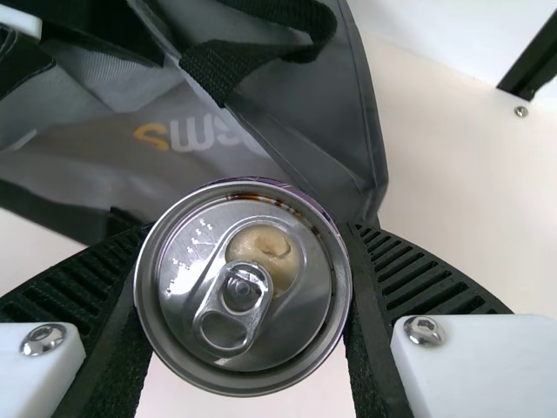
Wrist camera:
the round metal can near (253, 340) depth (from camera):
82 mm
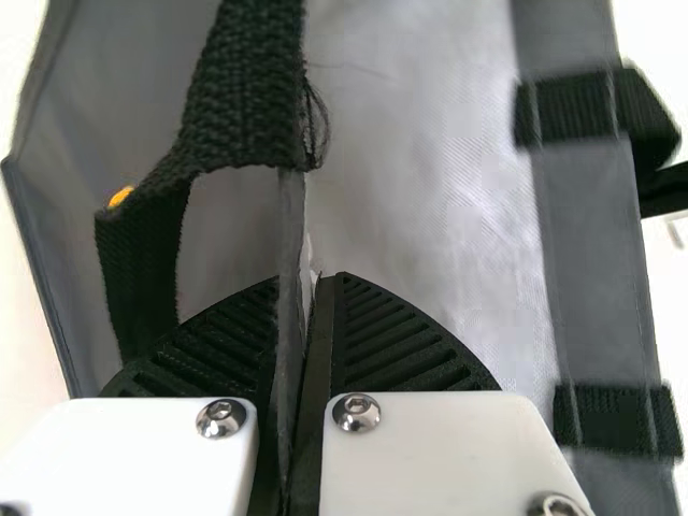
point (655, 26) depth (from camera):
275 mm
